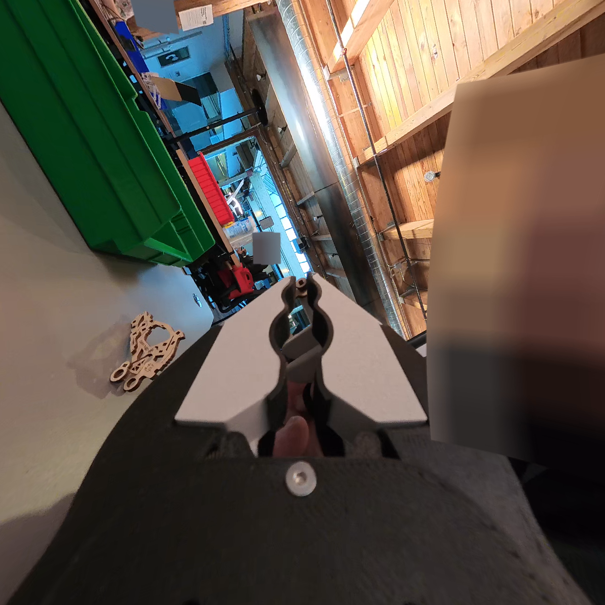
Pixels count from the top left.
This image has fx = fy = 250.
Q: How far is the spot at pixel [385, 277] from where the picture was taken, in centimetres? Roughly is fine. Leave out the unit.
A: 417
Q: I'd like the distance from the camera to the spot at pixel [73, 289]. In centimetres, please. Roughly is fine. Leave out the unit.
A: 21
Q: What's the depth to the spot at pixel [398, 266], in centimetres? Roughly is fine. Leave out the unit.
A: 453
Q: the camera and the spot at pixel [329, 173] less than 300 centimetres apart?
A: no
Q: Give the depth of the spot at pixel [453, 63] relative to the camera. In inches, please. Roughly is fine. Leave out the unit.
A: 97
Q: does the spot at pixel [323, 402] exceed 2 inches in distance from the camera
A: yes
